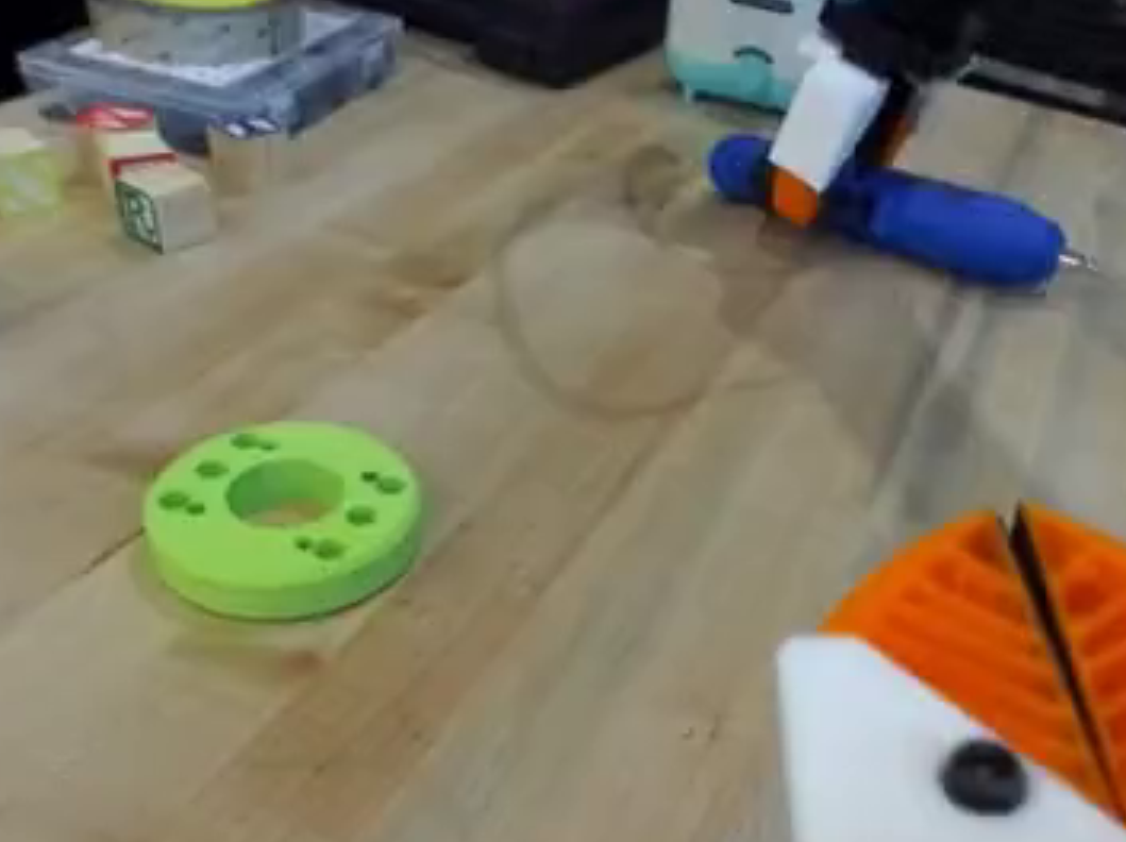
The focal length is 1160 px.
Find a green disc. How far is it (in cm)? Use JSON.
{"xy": [282, 505], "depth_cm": 41.2}
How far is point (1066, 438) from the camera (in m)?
0.529
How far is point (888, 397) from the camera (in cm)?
53.5
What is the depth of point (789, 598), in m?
0.418
